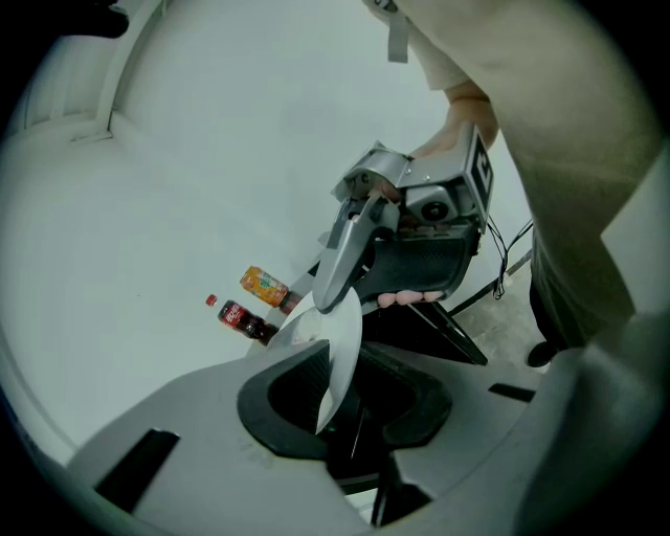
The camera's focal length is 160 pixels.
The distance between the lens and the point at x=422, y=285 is 10.9 cm.
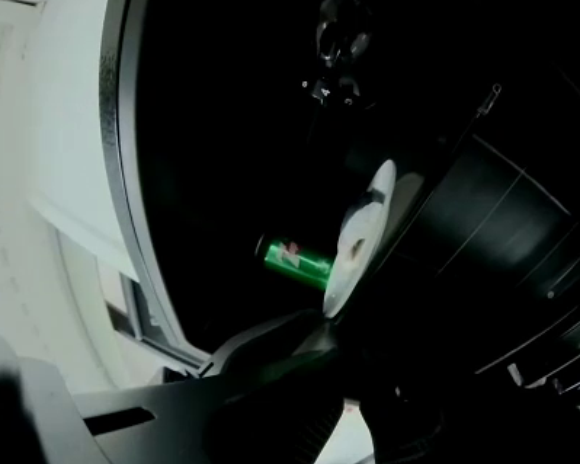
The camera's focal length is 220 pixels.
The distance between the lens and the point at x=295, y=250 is 29.1 cm.
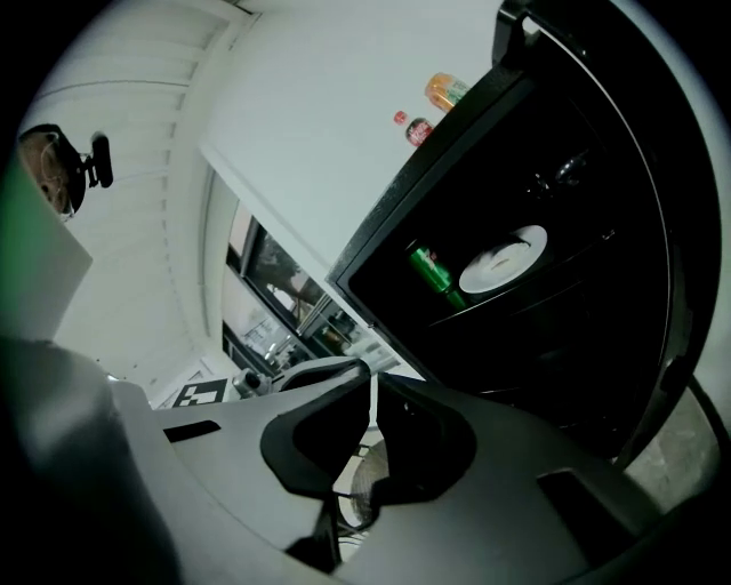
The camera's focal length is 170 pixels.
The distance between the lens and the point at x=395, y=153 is 44.5 cm.
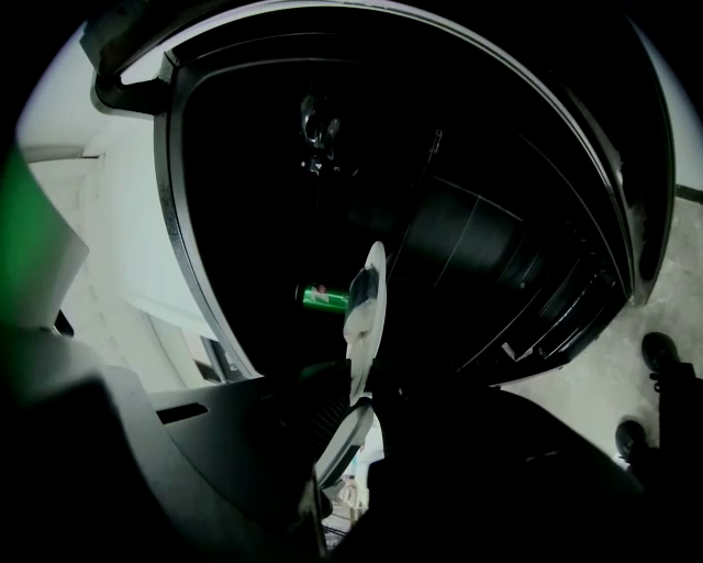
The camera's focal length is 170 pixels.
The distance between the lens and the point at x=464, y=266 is 39.0 cm.
